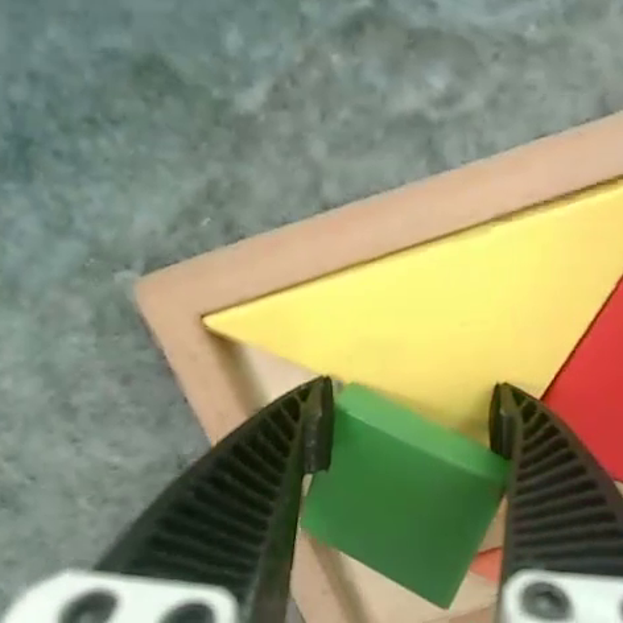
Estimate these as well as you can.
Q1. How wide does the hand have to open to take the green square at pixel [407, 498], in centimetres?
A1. approximately 3.2 cm

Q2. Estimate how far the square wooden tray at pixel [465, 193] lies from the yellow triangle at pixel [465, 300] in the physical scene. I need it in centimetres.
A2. approximately 2.1 cm

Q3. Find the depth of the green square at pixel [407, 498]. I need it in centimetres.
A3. approximately 11.5 cm

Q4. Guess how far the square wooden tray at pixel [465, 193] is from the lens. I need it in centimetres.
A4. approximately 11.3 cm

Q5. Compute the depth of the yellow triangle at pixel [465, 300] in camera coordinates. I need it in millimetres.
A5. approximately 118 mm

